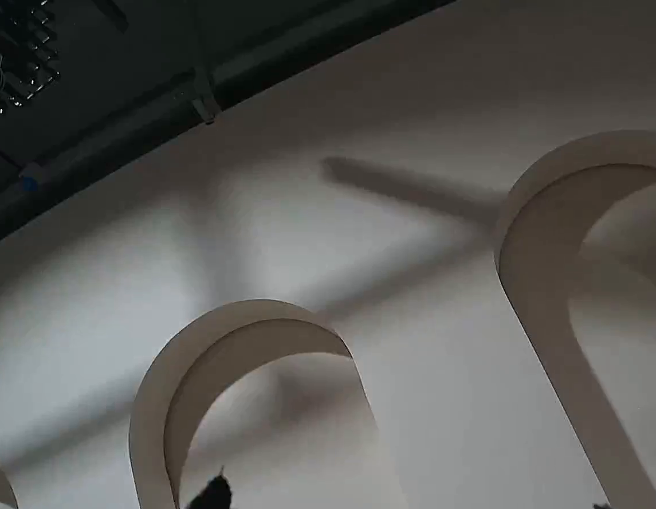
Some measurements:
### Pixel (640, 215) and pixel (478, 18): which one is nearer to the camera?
pixel (640, 215)

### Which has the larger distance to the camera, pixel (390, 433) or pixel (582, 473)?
pixel (390, 433)

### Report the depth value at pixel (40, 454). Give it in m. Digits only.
1.88

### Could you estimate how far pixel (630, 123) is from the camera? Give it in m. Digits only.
1.69

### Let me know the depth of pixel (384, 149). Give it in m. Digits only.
1.95

